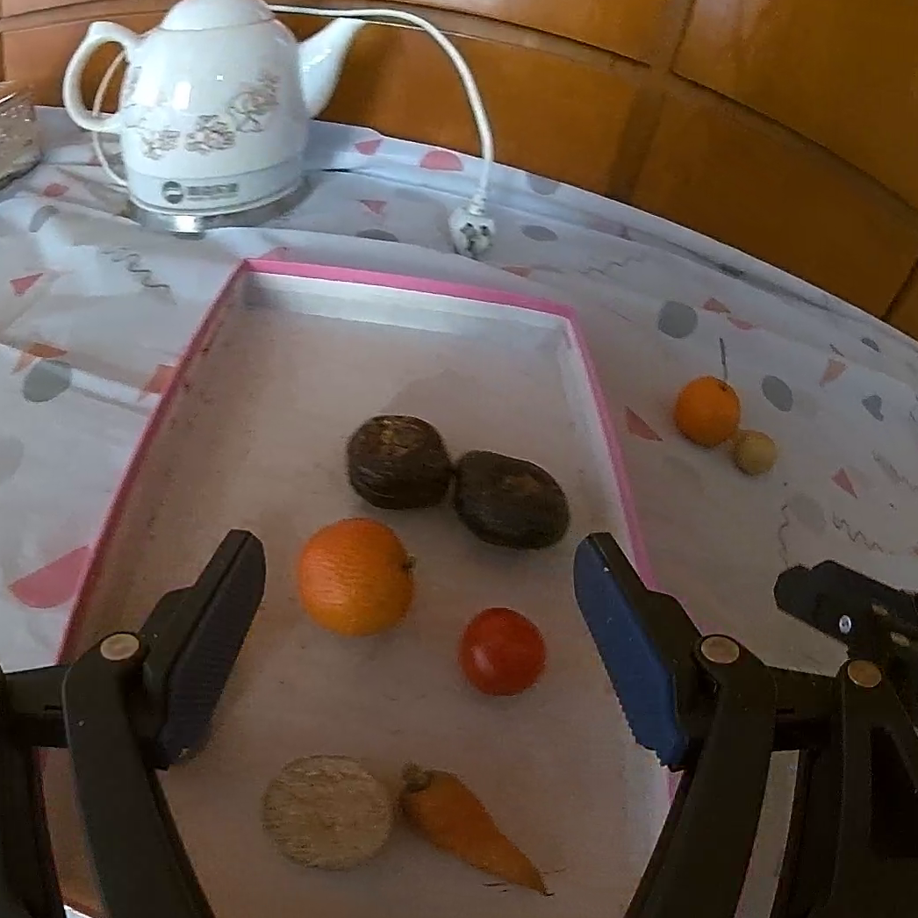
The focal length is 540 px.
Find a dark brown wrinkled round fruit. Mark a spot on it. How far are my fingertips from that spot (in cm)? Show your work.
Where the fingertips would meet: pixel (415, 532), depth ≈ 13.1 cm
Dark brown wrinkled round fruit: pixel (512, 504), depth ≈ 18.7 cm
Forward = object depth - fingertip depth = 18.7 - 13.1 = 5.6 cm
Right of the fingertips ≈ 3.4 cm
Down from the fingertips ≈ 0.5 cm
Total distance = √(forward² + right² + down²) = √(5.6² + 3.4² + 0.5²) = 6.6 cm
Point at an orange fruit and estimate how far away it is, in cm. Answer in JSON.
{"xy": [356, 568], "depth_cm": 15.3}
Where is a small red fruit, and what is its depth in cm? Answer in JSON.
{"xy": [502, 647], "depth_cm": 15.2}
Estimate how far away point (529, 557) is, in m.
0.203
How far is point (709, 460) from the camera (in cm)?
27.0
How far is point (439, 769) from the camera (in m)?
0.140
